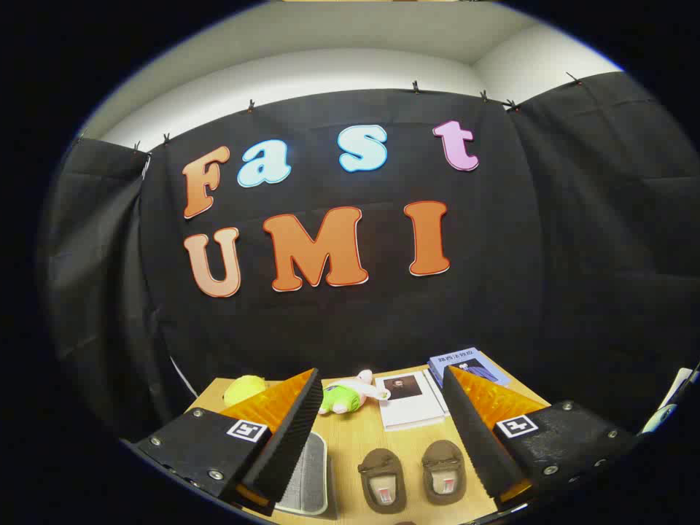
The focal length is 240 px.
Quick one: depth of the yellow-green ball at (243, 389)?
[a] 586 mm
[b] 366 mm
[a]
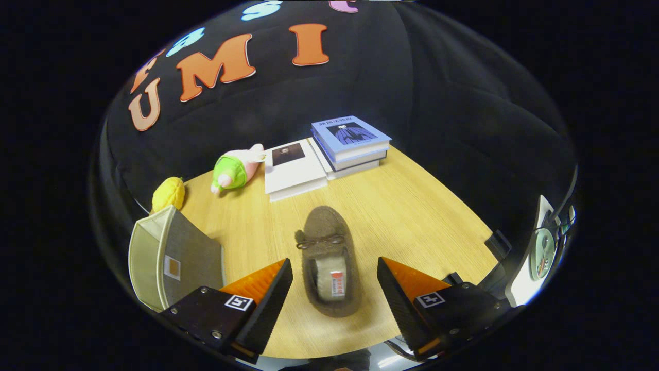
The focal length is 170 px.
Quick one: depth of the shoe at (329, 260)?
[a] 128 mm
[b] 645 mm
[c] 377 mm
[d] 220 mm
[d]
